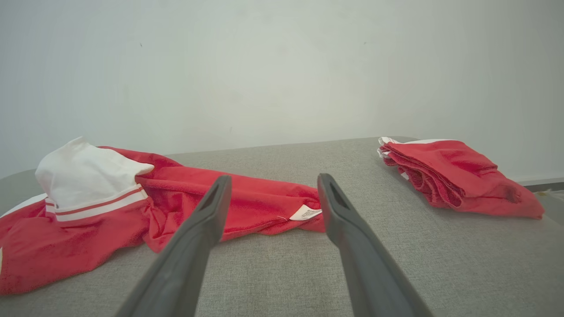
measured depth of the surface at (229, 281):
8.0 in
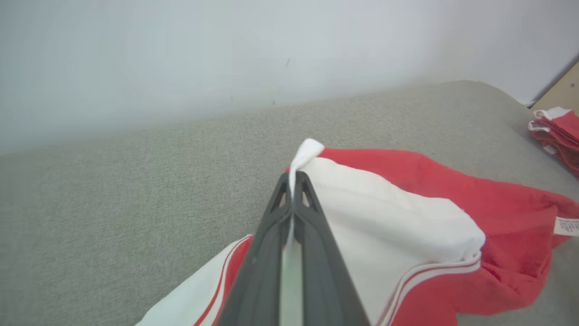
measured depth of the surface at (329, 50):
17.9 in
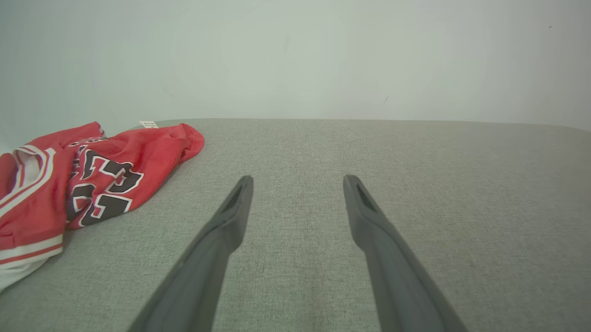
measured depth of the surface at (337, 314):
6.2 in
